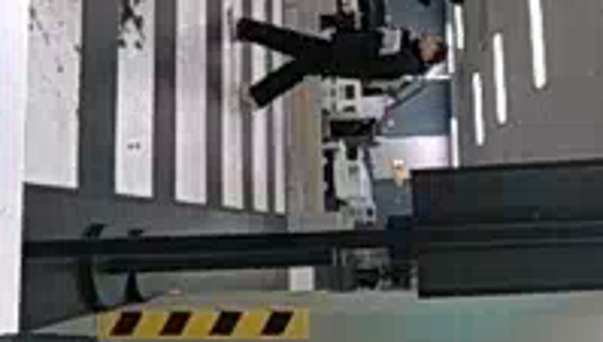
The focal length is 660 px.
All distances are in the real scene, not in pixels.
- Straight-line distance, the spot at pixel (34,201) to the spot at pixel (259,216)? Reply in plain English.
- That's roughly 339 cm.
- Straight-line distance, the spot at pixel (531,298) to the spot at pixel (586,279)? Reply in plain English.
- That's roughly 81 cm.
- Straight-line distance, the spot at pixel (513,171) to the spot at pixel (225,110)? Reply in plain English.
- That's roughly 301 cm.
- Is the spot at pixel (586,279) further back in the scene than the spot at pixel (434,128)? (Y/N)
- N
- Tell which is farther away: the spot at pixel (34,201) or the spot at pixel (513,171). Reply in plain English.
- The more distant is the spot at pixel (34,201).
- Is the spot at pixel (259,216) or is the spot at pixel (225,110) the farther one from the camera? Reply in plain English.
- The spot at pixel (259,216) is further away.
